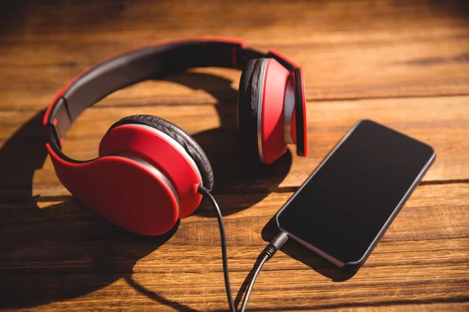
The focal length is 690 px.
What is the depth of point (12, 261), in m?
0.44
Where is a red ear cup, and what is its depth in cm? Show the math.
Location: (122, 191)
Opposite edges: (48, 150), (178, 216)
Span in the image = √((178 - 48)² + (216 - 150)²) = 146 px
True span ≈ 8.8 cm
Depth = focal length × true span / span in the image = 690 × 8.8 / 146 = 41.6 cm
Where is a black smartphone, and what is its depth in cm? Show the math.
Location: (356, 193)
Opposite edges: (306, 245), (410, 137)
Span in the image = √((410 - 306)² + (245 - 137)²) = 150 px
True span ≈ 10.2 cm
Depth = focal length × true span / span in the image = 690 × 10.2 / 150 = 46.9 cm
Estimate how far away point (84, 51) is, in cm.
59.7
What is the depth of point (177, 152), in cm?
40.6
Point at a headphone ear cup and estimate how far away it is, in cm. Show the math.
Location: (162, 154)
Opposite edges: (117, 122), (210, 188)
Span in the image = √((210 - 117)² + (188 - 122)²) = 114 px
True span ≈ 6.8 cm
Depth = focal length × true span / span in the image = 690 × 6.8 / 114 = 41.2 cm
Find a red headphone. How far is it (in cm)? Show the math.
Location: (161, 148)
Opposite edges: (58, 176), (302, 78)
Span in the image = √((302 - 58)² + (176 - 78)²) = 263 px
True span ≈ 16.7 cm
Depth = focal length × true span / span in the image = 690 × 16.7 / 263 = 43.8 cm
